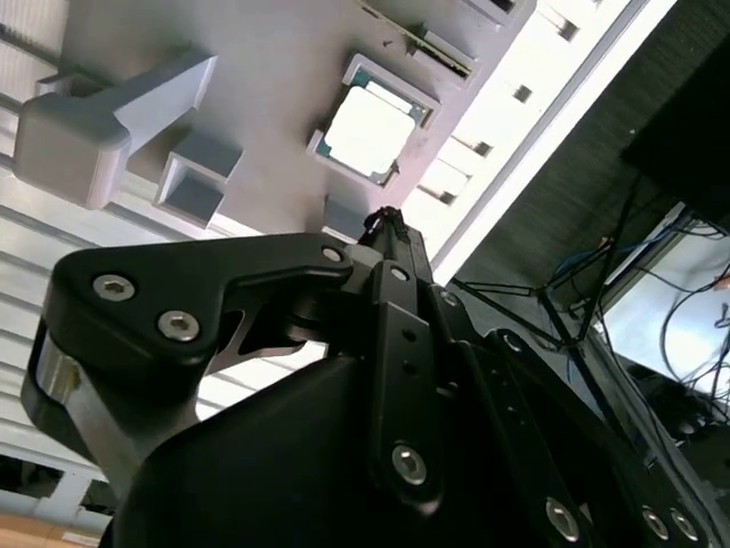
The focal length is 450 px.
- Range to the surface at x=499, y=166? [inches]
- The range from the camera to the surface at x=499, y=166 is 11.7in.
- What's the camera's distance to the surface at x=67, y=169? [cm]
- The distance between the lens and the surface at x=67, y=169 is 14.4cm.
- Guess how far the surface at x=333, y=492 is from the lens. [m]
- The camera sees the surface at x=333, y=492 at a depth of 0.064m.
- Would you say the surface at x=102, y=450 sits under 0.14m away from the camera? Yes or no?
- yes
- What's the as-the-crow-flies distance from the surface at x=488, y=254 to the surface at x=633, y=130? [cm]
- The direct distance between the surface at x=488, y=254 and the surface at x=633, y=130 works out to 47.9cm.
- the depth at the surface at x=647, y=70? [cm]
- The surface at x=647, y=70 sits 103.9cm from the camera.
